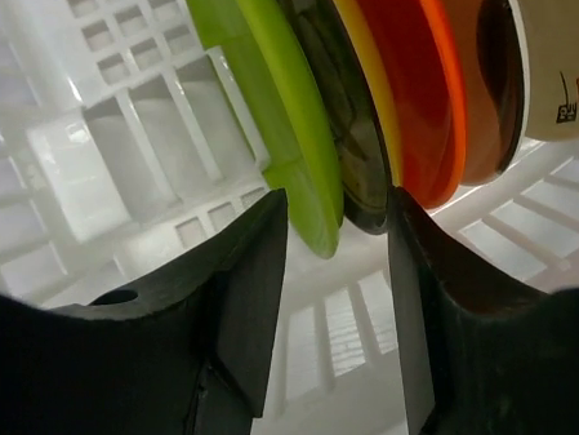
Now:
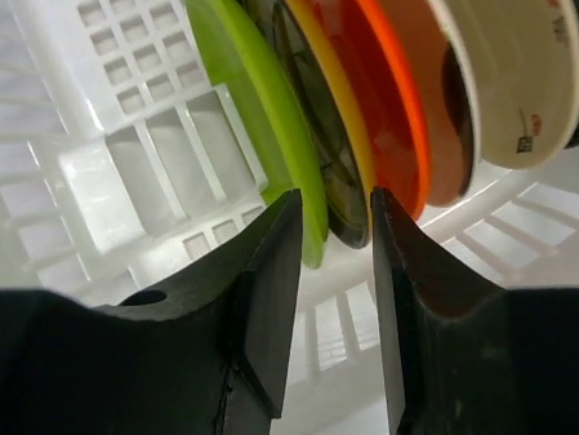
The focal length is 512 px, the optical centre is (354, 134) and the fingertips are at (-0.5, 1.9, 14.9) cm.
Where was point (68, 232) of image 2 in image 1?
[40, 219]
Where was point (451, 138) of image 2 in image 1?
[487, 106]
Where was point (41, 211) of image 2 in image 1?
[6, 193]
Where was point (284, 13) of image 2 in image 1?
out of view
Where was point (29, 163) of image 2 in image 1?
out of view
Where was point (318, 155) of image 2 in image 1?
[329, 126]
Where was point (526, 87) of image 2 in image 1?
[570, 46]
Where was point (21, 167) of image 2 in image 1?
out of view
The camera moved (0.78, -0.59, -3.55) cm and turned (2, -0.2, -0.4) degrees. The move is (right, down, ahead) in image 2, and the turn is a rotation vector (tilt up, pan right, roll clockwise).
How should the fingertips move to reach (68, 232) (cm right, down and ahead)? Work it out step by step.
In image 1: (40, 219)
Lens distortion: small
Without the rotation = (40, 219) rotated by (-2, 0.2, 0.4) degrees = (40, 235)
Shift in x = 40 - 68 = -28 px
Pixels from centre = 40 - 354 = -314 px
Depth = (focal length * move right - pixels from centre * move ahead) / shift = (512 * 0.78 - (-314) * (-3.55)) / (-28) = (399.36 - 1114.7) / (-28) = -715.34 / (-28) = 25.5 cm
Right of the camera ≈ -14.4 cm
Down from the camera ≈ 5.0 cm
Offset = (right, down, depth) - fingertips = (-14.4, 5.0, 25.5) - (-0.5, 1.9, 14.9) = (-13.9, 3.1, 10.6) cm
Between the fingers? no
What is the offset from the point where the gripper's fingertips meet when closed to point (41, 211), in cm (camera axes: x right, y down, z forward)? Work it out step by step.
In image 1: (6, 193)
Lens distortion: small
Without the rotation = (6, 193) rotated by (-2, 0.2, 0.4) degrees = (7, 209)
Shift in x = 7 - 41 = -34 px
Pixels from centre = 7 - 354 = -347 px
Depth = (focal length * move right - pixels from centre * move ahead) / shift = (512 * 0.78 - (-347) * (-3.55)) / (-34) = (399.36 - 1231.85) / (-34) = -832.49 / (-34) = 24.5 cm
Right of the camera ≈ -15.2 cm
Down from the camera ≈ 3.7 cm
Offset = (right, down, depth) - fingertips = (-15.2, 3.7, 24.5) - (-0.5, 1.9, 14.9) = (-14.7, 1.8, 9.6) cm
Between the fingers? no
